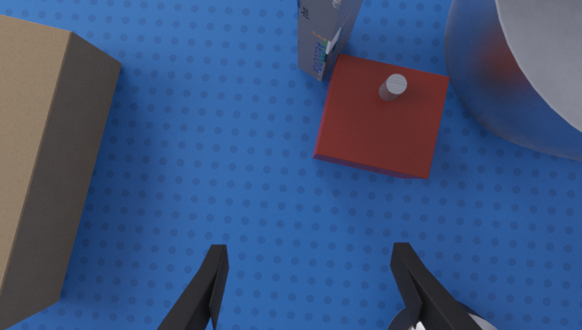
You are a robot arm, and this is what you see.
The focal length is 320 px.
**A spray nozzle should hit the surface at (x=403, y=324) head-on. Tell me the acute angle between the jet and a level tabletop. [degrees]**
0

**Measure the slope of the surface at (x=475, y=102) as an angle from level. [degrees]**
76

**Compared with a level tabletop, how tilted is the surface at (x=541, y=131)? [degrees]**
85

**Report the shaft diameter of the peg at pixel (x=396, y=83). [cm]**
1.2

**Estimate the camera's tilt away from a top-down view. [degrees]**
2

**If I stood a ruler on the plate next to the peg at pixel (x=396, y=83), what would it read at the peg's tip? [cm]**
1.7

